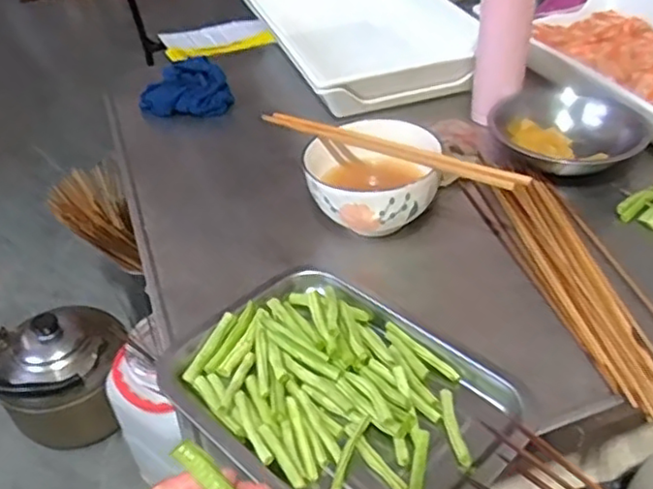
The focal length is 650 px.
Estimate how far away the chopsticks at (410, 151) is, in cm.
61.3
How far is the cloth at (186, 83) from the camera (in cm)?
88.7
